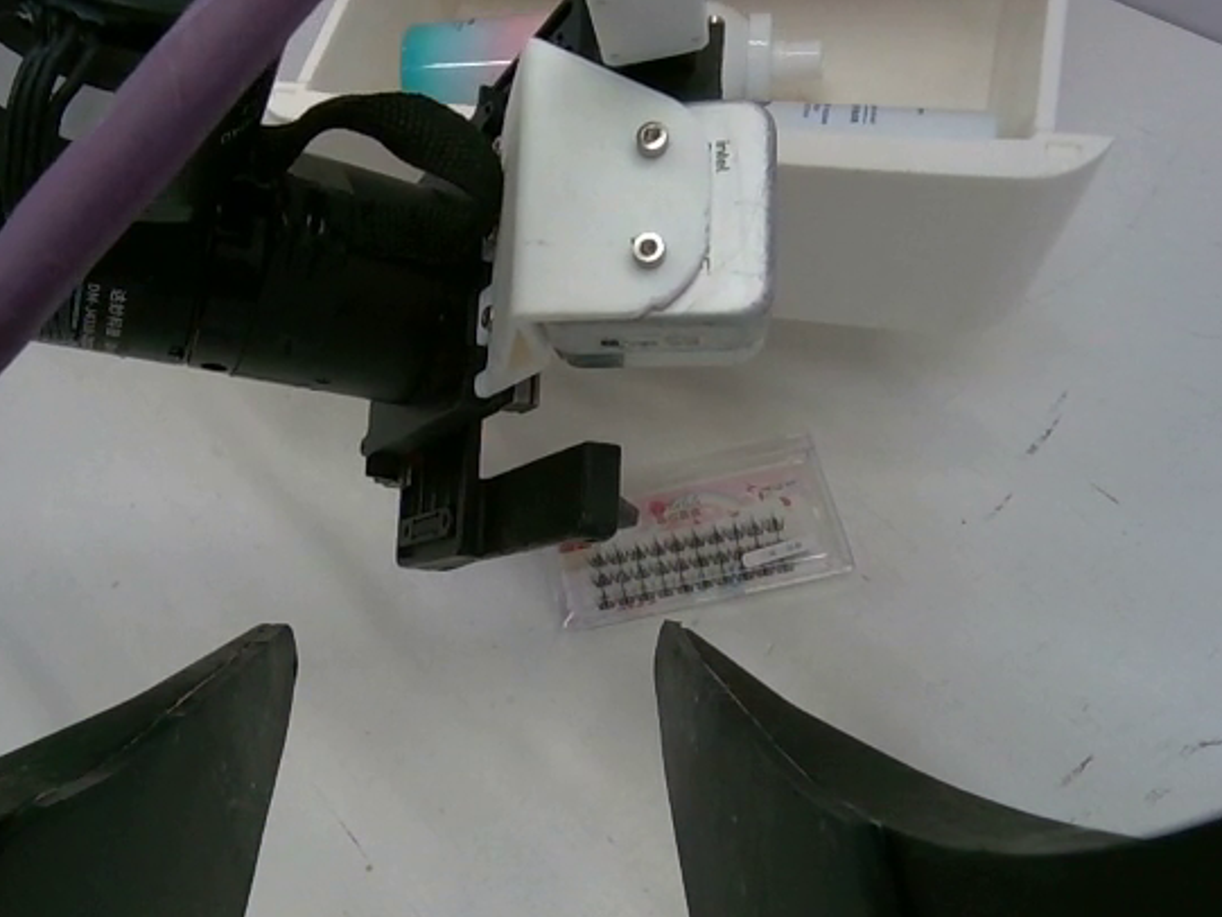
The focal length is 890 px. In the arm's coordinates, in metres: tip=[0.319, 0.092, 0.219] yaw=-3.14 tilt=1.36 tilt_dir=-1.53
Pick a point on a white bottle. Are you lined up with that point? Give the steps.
White bottle: pixel (850, 114)
Where the gripper would land if lowered vertically: (586, 840)
Gap right in the image ~ 0.103 m
Gap up in the image ~ 0.201 m
Image right, in the arm's axes = (cos(yaw), sin(yaw)) = (cos(-3.14), sin(-3.14)) = (-1.000, -0.002)
Image up, in the arm's axes = (-sin(yaw), cos(yaw)) = (0.002, -1.000)
Move = gap right * image right + gap up * image up = 0.103 * (-1.000, -0.002) + 0.201 * (0.002, -1.000) = (-0.103, -0.201) m
New position = tip + move = (0.319, 0.092) + (-0.103, -0.201) = (0.216, -0.109) m
Distance to move = sqrt((-0.103)**2 + (-0.201)**2) = 0.226 m
Lined up (within 0.02 m)? 0.226 >= 0.02, so no
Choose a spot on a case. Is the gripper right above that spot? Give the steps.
Case: pixel (710, 554)
Where the gripper would land if lowered vertically: (586, 840)
Gap right in the image ~ 0.054 m
Gap up in the image ~ 0.111 m
Image right, in the arm's axes = (cos(yaw), sin(yaw)) = (cos(-3.14), sin(-3.14)) = (-1.000, -0.002)
Image up, in the arm's axes = (-sin(yaw), cos(yaw)) = (0.002, -1.000)
Move = gap right * image right + gap up * image up = 0.054 * (-1.000, -0.002) + 0.111 * (0.002, -1.000) = (-0.054, -0.111) m
New position = tip + move = (0.319, 0.092) + (-0.054, -0.111) = (0.265, -0.019) m
Distance to move = sqrt((-0.054)**2 + (-0.111)**2) = 0.123 m
Lined up (within 0.02 m)? 0.123 >= 0.02, so no
